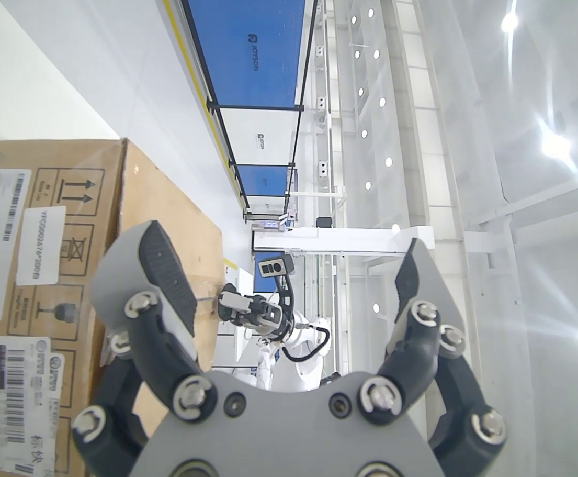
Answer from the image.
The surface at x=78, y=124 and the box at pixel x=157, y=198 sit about 0.219 m from each other.
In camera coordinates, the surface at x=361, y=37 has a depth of 7.385 m.
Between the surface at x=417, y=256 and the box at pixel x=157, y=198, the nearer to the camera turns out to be the surface at x=417, y=256.
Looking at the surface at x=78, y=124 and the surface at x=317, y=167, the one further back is the surface at x=317, y=167.
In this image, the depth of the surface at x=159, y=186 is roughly 0.211 m.
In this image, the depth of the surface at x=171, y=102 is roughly 1.983 m.
